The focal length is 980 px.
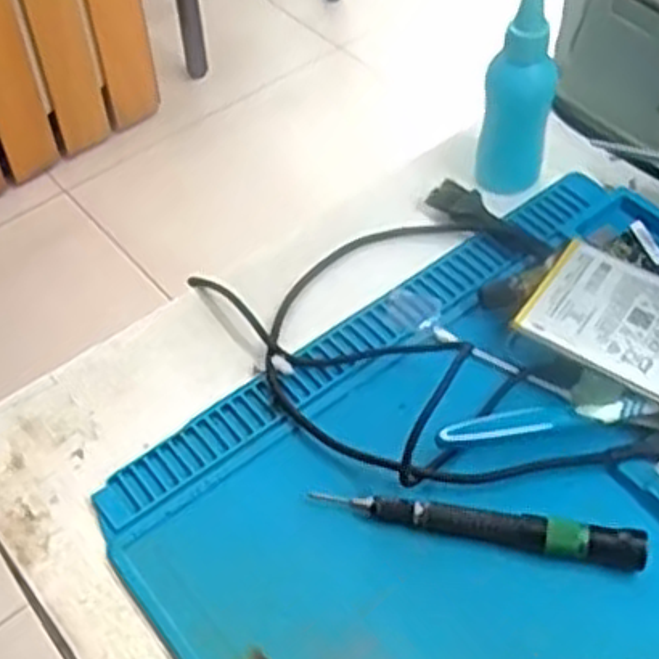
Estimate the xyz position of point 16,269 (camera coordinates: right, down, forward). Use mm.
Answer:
(-509, -98, 1576)

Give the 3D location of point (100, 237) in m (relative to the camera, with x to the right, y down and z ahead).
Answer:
(-0.382, -0.154, 1.615)

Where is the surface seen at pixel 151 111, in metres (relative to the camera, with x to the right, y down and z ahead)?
(-0.319, -0.391, 1.731)

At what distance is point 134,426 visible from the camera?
446 millimetres

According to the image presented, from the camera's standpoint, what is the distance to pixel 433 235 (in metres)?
0.509

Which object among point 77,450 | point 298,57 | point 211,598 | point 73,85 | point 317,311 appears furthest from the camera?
point 298,57

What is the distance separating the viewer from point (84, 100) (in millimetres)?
1626

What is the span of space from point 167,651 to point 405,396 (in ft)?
0.497

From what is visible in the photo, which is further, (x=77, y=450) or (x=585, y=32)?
(x=585, y=32)

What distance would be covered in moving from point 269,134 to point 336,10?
477 millimetres

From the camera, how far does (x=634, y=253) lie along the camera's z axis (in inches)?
18.49

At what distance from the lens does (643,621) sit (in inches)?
14.96

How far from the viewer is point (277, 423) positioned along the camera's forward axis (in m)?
0.439

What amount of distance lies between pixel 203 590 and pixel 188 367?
0.111 meters

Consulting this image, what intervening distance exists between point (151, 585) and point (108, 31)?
1327 millimetres

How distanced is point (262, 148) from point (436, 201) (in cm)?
128.9

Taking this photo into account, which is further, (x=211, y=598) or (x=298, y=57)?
(x=298, y=57)

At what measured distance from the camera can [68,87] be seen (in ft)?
5.192

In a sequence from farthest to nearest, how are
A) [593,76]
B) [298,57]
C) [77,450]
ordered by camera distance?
[298,57], [593,76], [77,450]

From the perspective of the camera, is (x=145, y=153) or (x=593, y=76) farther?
(x=145, y=153)

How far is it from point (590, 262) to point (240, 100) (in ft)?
4.767

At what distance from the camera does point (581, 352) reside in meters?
0.427

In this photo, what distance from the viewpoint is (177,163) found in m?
1.720
